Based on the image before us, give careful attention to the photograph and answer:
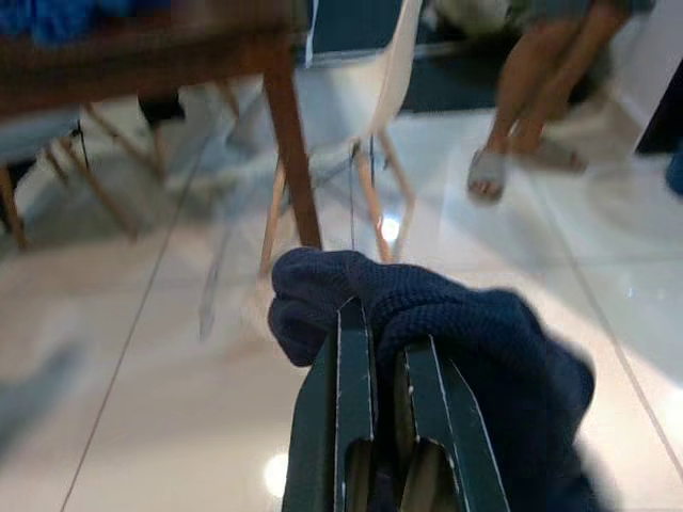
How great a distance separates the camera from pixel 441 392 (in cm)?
7.1

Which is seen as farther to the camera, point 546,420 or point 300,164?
point 300,164

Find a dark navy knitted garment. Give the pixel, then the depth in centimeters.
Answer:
(448,321), 8.3 centimeters

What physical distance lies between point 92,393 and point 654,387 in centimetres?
112.6

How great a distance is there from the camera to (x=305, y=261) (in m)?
0.14

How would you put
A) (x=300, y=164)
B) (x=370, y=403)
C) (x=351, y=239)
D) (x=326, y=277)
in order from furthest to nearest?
1. (x=351, y=239)
2. (x=300, y=164)
3. (x=326, y=277)
4. (x=370, y=403)

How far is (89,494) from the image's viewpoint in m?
0.78

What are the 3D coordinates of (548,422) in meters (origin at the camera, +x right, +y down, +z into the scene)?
(0.044, 0.036, 0.093)

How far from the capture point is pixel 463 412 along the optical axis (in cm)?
7.1

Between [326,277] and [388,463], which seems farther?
[326,277]

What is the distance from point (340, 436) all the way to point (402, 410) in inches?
0.46

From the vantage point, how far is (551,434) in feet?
0.31

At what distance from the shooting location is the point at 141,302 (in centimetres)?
105.0

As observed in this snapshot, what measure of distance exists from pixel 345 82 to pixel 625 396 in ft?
2.76

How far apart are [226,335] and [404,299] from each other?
93.6 centimetres

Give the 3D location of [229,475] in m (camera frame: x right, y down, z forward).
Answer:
(-0.205, 0.399, 0.782)

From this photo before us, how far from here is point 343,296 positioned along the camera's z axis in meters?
0.12

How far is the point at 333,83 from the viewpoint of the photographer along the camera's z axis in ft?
3.03
